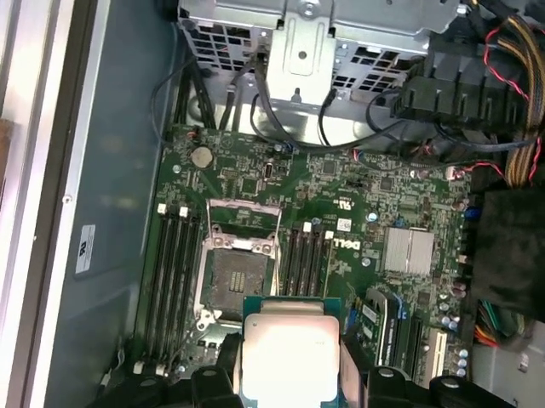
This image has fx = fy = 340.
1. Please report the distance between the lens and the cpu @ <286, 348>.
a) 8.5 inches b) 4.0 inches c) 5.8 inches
c)
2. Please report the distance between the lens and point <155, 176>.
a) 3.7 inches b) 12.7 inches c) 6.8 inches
b)
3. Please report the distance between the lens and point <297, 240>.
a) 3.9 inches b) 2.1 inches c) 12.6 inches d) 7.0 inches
c)
